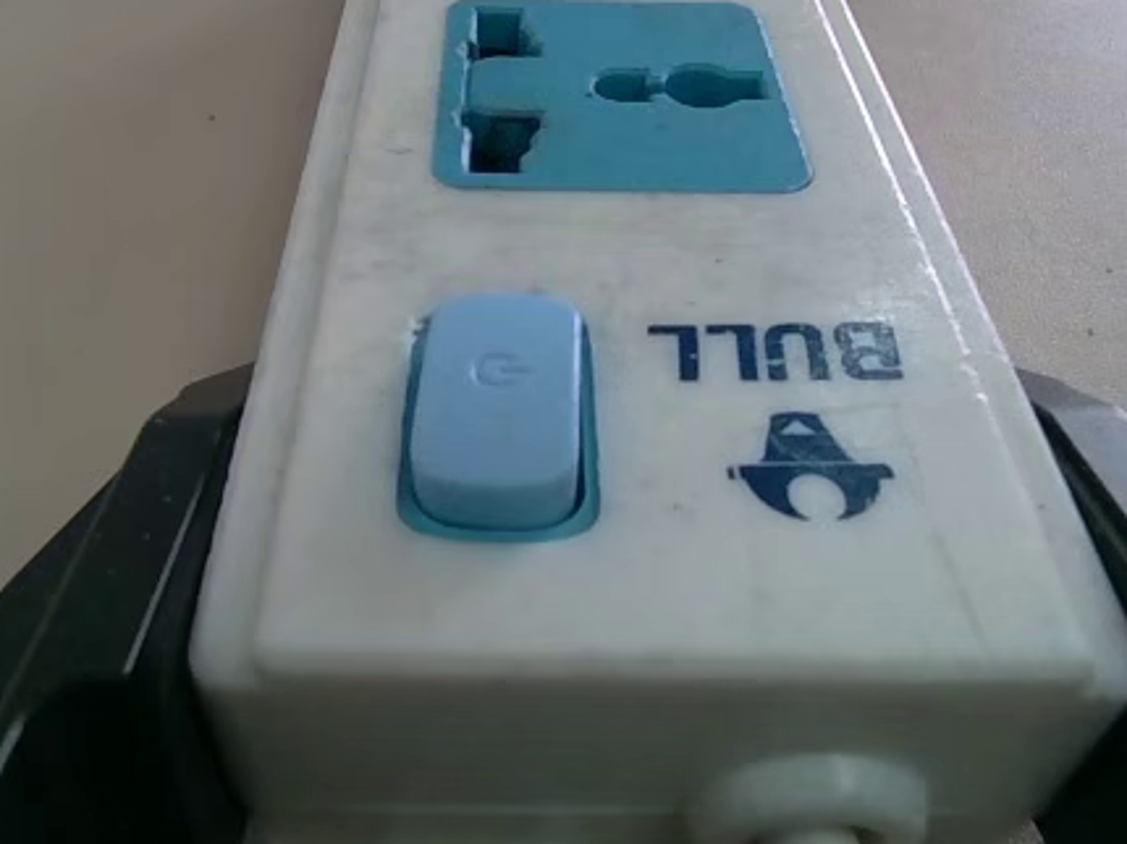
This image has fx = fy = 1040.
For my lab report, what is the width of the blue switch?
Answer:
11 millimeters
